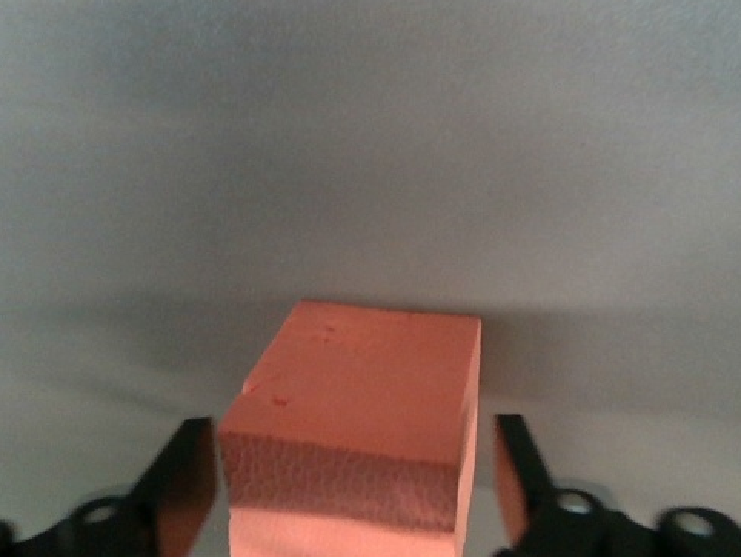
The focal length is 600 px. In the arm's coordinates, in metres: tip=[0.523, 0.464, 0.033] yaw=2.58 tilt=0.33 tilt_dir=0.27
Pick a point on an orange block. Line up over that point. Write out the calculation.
Orange block: at (362, 403)
Where the gripper would land: (355, 436)
Offset right in the image ~ 0.006 m
Offset up in the image ~ 0.023 m
Image right, in the arm's axes = (cos(yaw), sin(yaw)) = (cos(2.58), sin(2.58)) = (-0.846, 0.533)
Image up, in the arm's axes = (-sin(yaw), cos(yaw)) = (-0.533, -0.846)
Move = offset right * image right + offset up * image up = 0.006 * (-0.846, 0.533) + 0.023 * (-0.533, -0.846) = (-0.017, -0.016) m
Goal = tip + move = (0.523, 0.464) + (-0.017, -0.016) = (0.506, 0.448) m
Distance to move = sqrt((-0.017)**2 + (-0.016)**2) = 0.023 m
Already lined up (within 0.02 m)? 0.023 >= 0.02, so no
